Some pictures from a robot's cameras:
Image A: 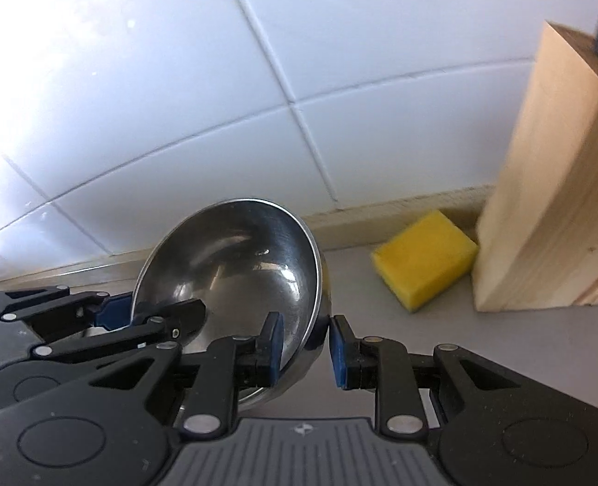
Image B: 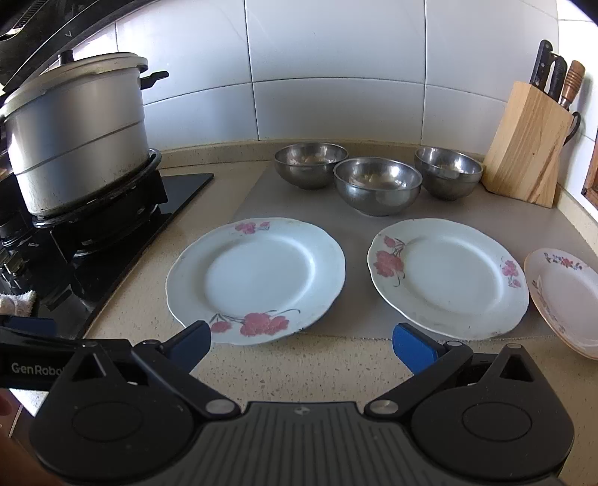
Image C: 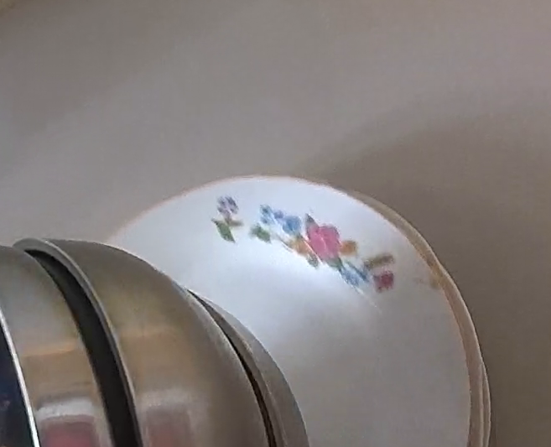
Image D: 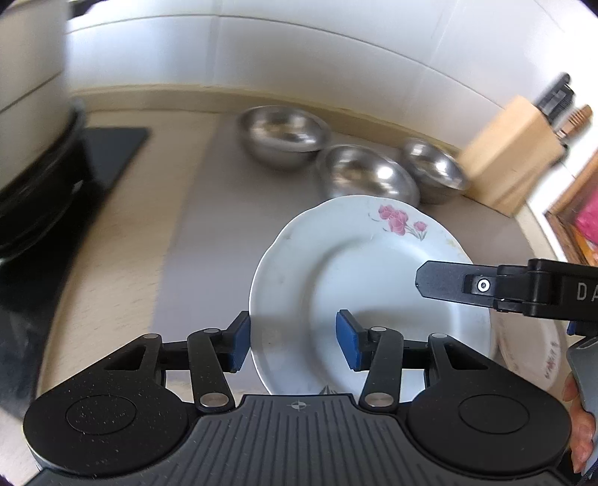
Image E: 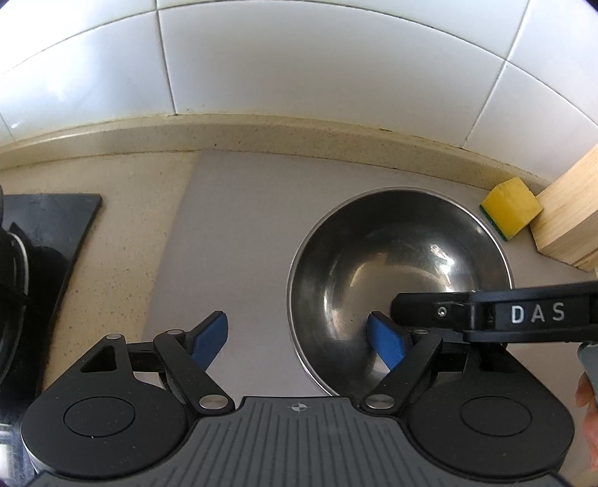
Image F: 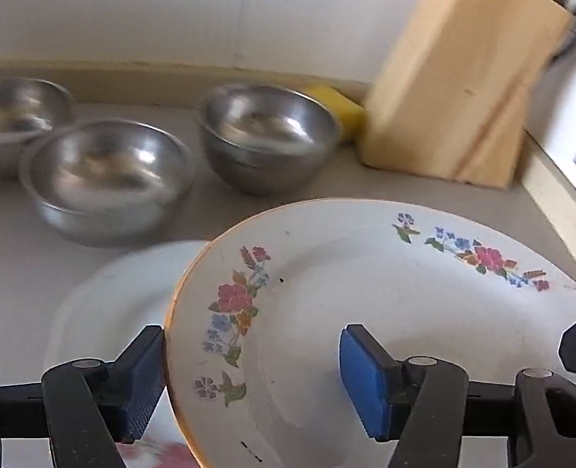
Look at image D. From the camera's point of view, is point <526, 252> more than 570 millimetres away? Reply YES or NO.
NO
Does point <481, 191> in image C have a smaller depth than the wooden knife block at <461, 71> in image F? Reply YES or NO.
YES
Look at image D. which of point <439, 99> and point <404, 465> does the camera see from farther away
point <439, 99>
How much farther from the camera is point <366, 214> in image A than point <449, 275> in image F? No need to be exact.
135 millimetres
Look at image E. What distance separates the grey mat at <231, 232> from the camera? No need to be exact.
237 millimetres
